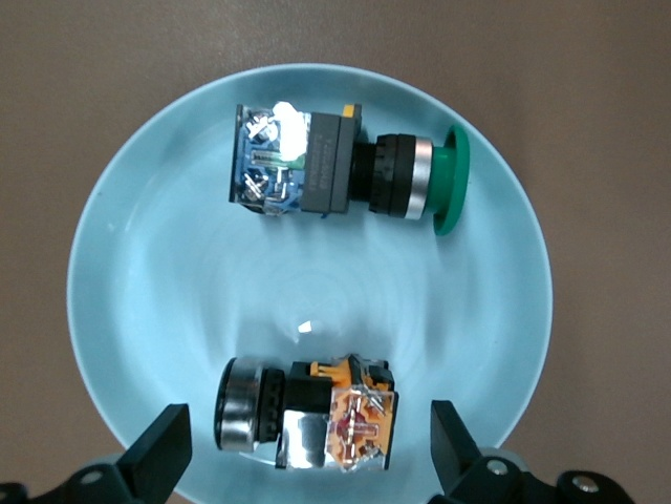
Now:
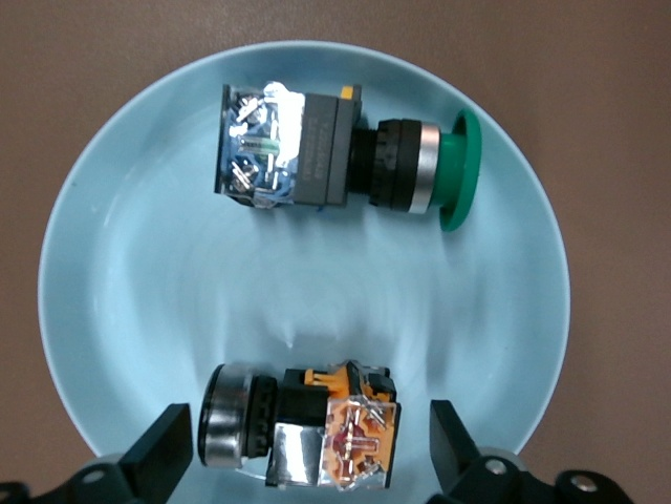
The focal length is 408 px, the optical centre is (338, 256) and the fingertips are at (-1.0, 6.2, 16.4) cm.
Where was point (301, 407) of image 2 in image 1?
[307, 396]
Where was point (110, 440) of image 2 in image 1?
[131, 427]
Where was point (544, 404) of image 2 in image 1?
[530, 393]
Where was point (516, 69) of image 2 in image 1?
[503, 86]
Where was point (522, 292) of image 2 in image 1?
[509, 290]
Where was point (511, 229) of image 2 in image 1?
[498, 233]
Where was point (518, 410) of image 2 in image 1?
[506, 398]
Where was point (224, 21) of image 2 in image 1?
[235, 43]
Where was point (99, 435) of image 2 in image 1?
[121, 422]
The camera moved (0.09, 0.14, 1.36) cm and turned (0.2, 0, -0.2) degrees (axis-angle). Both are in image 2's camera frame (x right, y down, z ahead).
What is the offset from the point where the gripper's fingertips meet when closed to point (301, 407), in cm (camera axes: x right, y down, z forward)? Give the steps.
Match in image 1: (307, 396)
Lens distortion: small
Without the rotation = (307, 396) rotated by (-0.2, 0, 0.2) degrees = (306, 397)
Parallax in y = 397 - 407 = -10 px
Pixels from centre = 397 - 256 = 141 px
Depth = (focal length * move down - pixels from centre * move ahead) / parallax = (408 * 0.14 - 141 * 1.36) / (-10) = (57.12 - 191.76) / (-10) = -134.64 / (-10) = 13.5 cm
Right of the camera = (x - centre x) * depth / focal length = (301 - 338) * 13.5 / 408 = -1.2 cm
Down from the camera = (y - centre y) * depth / focal length = (407 - 256) * 13.5 / 408 = 5.0 cm
From the fingertips = (right, down, depth) - fingertips = (-1.2, 5.0, 13.5) - (-1.0, 6.2, 16.4) = (-0.2, -1.2, -2.9) cm
Between the fingers? maybe
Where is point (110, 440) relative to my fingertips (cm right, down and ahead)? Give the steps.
Match in image 1: (131, 427)
Lens distortion: small
Without the rotation = (131, 427) rotated by (-0.2, 0, 0.2) degrees = (130, 428)
Parallax in x = 130 - 110 = 20 px
Pixels from centre = 130 - 338 = -208 px
Depth = (focal length * move right - pixels from centre * move ahead) / parallax = (408 * 0.09 - (-208) * 1.36) / 20 = (36.72 - (-282.88)) / 20 = 319.6 / 20 = 16.0 cm
Right of the camera ≈ -9.1 cm
Down from the camera ≈ 7.3 cm
From the fingertips = (right, down, depth) - fingertips = (-9.1, 7.3, 16.0) - (-1.0, 6.2, 16.4) = (-8.1, 1.1, -0.4) cm
Between the fingers? no
